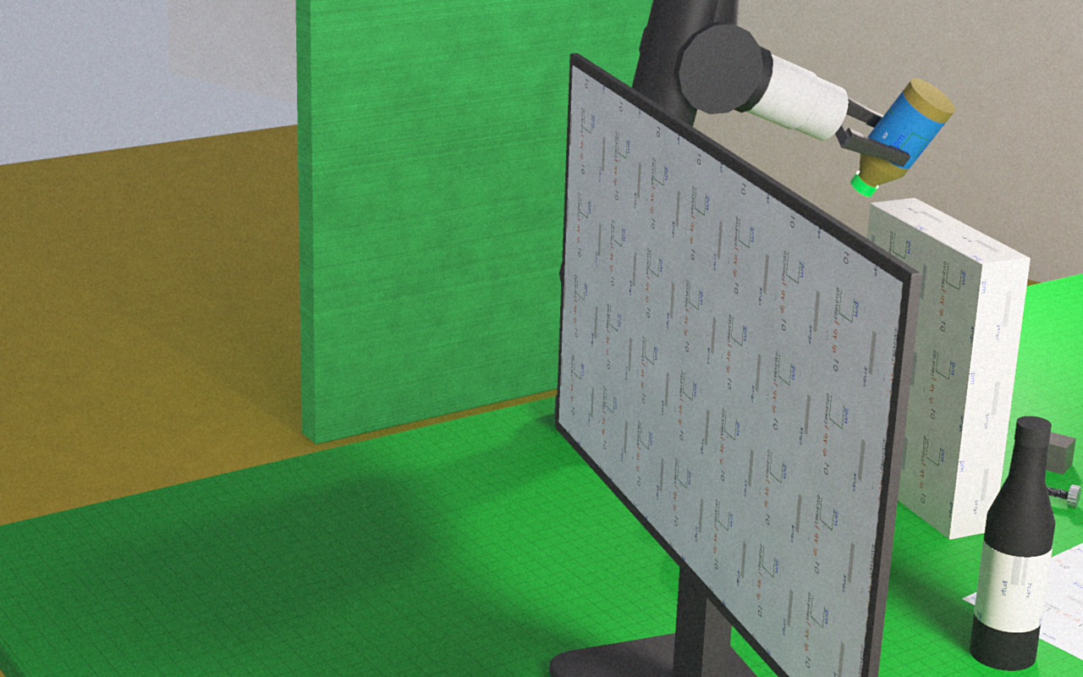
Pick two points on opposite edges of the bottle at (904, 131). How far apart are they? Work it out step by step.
True span ≈ 14.6 cm
Endpoints: (858, 191), (938, 89)
Span in the image = √((938 - 858)² + (191 - 89)²) = 130 px
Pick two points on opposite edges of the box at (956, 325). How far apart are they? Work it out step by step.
True span ≈ 32.7 cm
Endpoints: (944, 214), (981, 532)
Span in the image = √((981 - 944)² + (532 - 214)²) = 320 px
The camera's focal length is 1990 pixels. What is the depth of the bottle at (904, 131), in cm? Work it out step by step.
Depth = focal length · true span / span in the image = 1990 · 14.6 / 130 = 223.5 cm
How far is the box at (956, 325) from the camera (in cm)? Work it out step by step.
Depth = focal length · true span / span in the image = 1990 · 32.7 / 320 = 203.4 cm
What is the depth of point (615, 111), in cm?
168.5
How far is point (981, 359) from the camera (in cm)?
194.9
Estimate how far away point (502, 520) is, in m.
2.026
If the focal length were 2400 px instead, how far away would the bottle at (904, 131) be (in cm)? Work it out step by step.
Depth = focal length · true span / span in the image = 2400 · 14.6 / 130 = 269.5 cm
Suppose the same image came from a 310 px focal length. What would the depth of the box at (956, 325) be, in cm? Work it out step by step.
Depth = focal length · true span / span in the image = 310 · 32.7 / 320 = 31.7 cm
